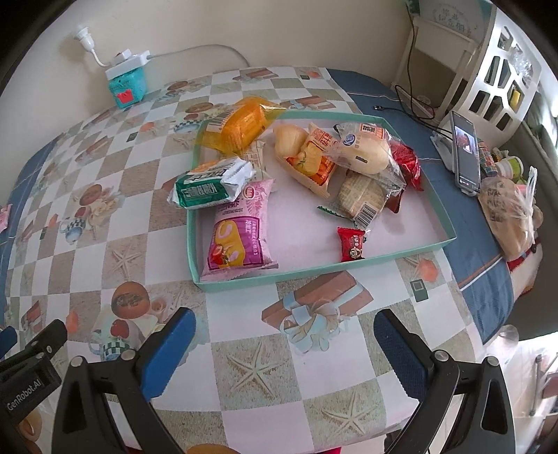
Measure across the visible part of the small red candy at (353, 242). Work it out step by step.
True size ≈ 2.3 cm
Opposite edges: (341, 244), (364, 241)
Size in pixels = √((364 - 341)² + (244 - 241)²) = 23 px
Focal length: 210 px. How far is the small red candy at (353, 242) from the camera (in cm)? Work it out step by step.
Distance = focal length · true size / size in pixels = 210 · 2.3 / 23 = 21.0 cm
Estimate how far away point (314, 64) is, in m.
0.43
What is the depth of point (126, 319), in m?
0.17
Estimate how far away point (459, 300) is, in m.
0.20
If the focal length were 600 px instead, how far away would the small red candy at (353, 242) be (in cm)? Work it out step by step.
Distance = focal length · true size / size in pixels = 600 · 2.3 / 23 = 60.0 cm
